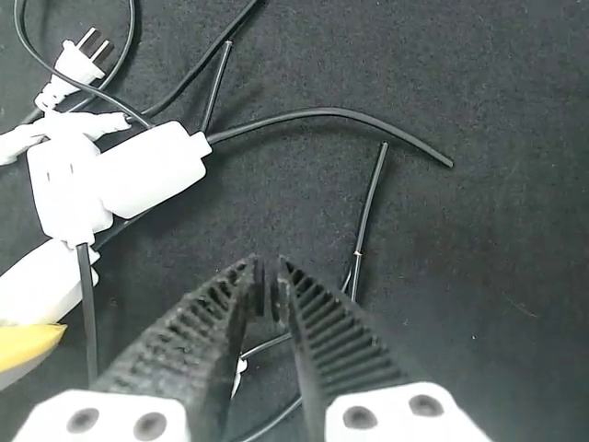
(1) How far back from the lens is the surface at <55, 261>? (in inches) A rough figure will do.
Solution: Roughly 8 in from the viewpoint.
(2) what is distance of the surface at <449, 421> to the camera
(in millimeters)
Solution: Looks like 74 mm.
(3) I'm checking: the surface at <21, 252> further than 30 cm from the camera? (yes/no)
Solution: No.
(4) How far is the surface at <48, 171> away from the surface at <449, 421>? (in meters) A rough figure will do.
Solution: approx 0.20 m
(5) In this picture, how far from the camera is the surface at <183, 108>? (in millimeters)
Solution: Around 224 mm.
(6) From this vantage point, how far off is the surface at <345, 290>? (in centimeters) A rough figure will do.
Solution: Roughly 20 cm.
